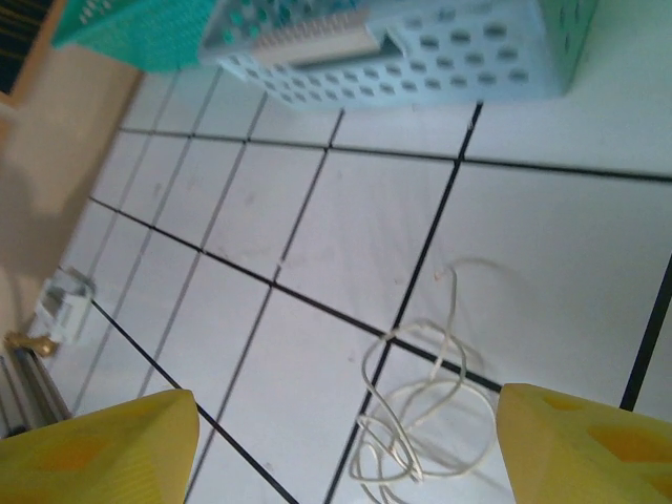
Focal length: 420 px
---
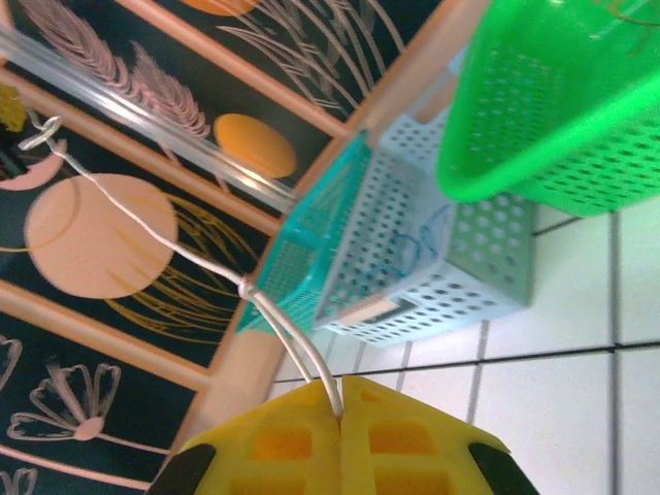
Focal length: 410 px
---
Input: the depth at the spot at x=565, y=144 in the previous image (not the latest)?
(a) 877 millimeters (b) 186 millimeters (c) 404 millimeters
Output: b
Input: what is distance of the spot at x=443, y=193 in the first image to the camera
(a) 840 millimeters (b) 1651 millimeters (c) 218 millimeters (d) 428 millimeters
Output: c
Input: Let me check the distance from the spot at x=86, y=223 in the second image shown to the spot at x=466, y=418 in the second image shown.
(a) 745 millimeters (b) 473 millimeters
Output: a
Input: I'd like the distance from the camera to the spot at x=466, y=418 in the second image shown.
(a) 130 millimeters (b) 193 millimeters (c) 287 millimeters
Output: c
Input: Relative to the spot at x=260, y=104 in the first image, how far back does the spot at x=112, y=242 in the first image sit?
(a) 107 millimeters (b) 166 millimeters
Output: a
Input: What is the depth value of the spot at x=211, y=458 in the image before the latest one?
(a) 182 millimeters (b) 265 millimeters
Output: b
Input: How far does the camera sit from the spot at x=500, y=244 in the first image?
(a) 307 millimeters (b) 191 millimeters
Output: b
